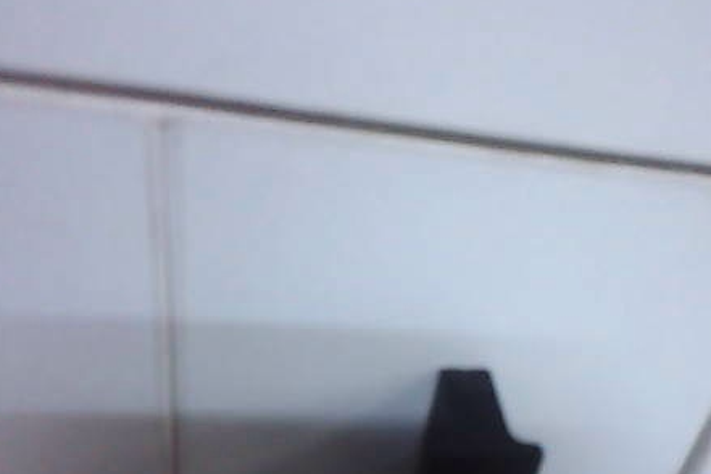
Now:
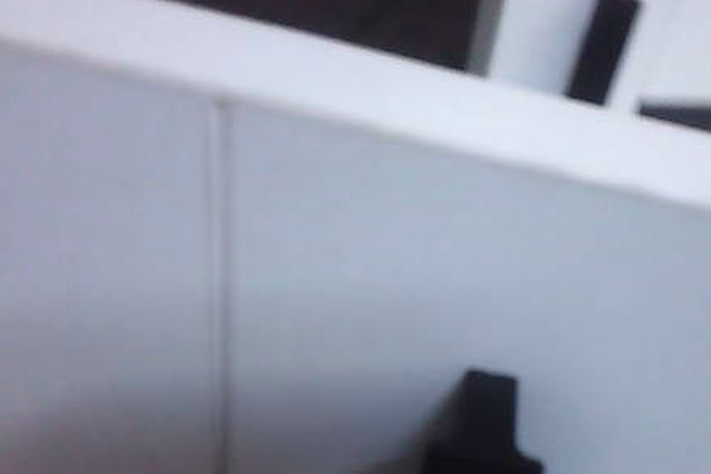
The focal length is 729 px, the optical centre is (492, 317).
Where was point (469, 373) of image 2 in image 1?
moved
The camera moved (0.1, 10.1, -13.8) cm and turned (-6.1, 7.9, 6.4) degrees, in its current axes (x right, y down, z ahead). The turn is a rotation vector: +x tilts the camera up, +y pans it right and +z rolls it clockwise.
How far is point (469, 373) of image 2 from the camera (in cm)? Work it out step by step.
In image 1: it moved, so can't triangulate
Estimated depth ~ 9.2 cm
